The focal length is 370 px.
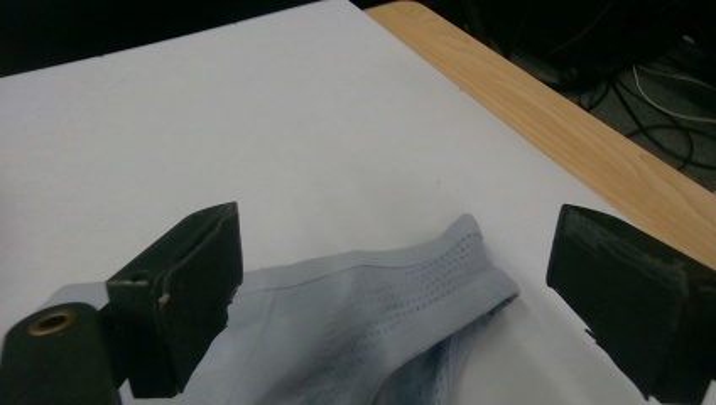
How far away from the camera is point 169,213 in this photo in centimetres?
22.0

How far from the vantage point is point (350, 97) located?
0.965 feet

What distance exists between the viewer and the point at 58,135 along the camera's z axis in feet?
0.856

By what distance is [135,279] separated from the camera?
0.200 ft

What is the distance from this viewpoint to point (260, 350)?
129 mm

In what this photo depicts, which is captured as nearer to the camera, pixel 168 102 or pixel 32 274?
pixel 32 274

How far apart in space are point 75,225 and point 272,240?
0.117 metres

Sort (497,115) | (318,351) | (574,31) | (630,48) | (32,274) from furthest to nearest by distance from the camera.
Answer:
(630,48) > (574,31) > (497,115) > (32,274) > (318,351)

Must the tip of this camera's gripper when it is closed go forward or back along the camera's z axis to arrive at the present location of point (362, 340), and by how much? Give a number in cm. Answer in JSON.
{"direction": "forward", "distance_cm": 2.7}

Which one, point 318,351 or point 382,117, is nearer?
point 318,351

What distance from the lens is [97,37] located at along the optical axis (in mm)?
407

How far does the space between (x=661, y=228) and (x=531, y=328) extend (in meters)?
0.140

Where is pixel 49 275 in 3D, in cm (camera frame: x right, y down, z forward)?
(-16.3, 3.9, 19.3)

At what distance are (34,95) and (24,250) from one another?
0.516 feet

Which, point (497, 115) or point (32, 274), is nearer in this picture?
point (32, 274)

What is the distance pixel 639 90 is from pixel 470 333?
165.8cm

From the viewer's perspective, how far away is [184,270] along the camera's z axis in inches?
2.65

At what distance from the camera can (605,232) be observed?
0.076 meters

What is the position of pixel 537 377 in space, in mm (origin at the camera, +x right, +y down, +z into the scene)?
(82, 80, 166)

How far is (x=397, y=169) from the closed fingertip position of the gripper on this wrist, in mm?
138

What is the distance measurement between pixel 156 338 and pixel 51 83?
0.343 m

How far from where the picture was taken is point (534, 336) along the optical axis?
177 millimetres

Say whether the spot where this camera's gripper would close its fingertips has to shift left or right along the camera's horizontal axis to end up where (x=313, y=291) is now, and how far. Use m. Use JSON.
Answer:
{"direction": "left", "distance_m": 0.026}

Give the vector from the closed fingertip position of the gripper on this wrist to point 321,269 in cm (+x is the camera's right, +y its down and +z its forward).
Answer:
(-2.4, 2.2, 4.2)

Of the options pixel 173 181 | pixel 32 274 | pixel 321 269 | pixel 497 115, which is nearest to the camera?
pixel 321 269

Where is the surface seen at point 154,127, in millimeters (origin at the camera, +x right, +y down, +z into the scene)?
(-149, -55, 268)

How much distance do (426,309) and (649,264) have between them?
9.2 centimetres
